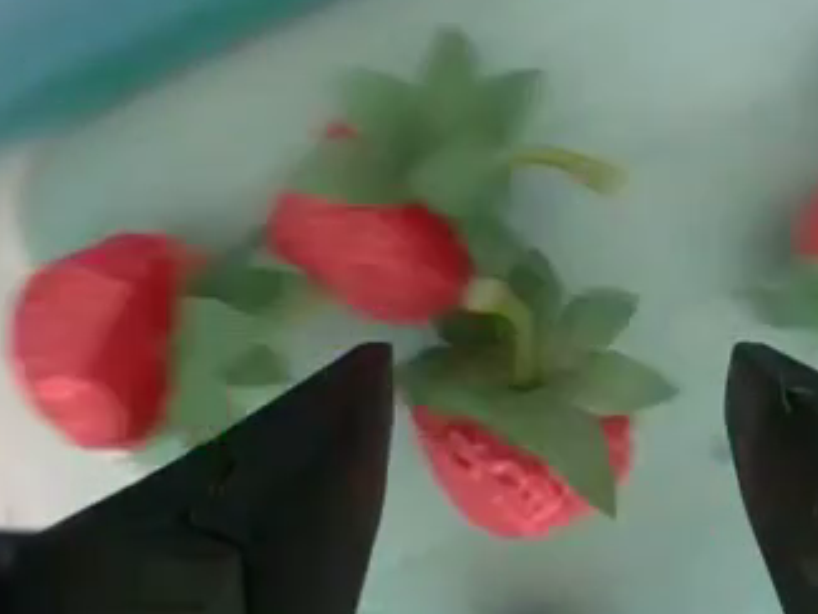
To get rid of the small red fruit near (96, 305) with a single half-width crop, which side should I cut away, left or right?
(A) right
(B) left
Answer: B
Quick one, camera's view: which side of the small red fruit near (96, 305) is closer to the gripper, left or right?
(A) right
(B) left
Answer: A
